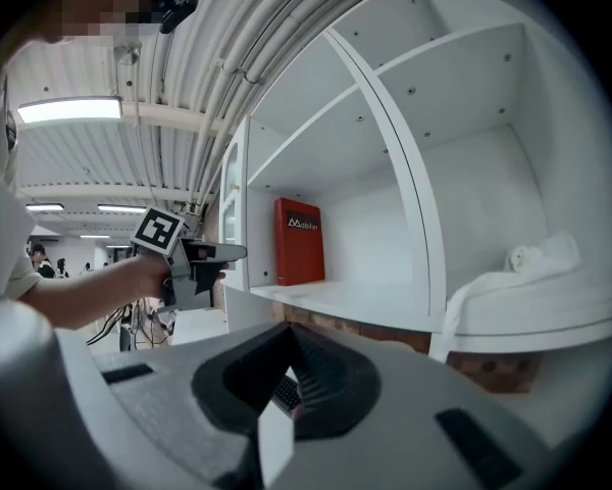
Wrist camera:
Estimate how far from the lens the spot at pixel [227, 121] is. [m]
~0.997 m.
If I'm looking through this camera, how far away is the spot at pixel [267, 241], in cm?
~46.5 cm.
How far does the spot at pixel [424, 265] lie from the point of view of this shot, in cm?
~12.3 cm.
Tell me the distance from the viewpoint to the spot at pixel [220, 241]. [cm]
~60.6 cm.
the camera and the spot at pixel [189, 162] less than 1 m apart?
No.
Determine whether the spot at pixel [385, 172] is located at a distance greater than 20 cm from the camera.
Yes.
